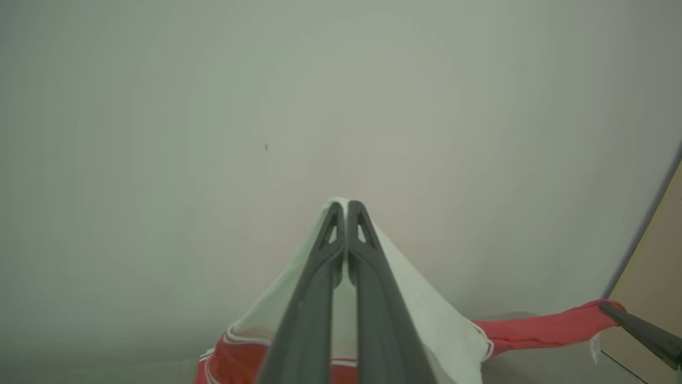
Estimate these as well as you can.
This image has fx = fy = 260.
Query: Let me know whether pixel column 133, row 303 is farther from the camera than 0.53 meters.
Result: No
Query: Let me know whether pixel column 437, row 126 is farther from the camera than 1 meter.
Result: No
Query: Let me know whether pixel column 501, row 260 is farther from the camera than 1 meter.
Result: No
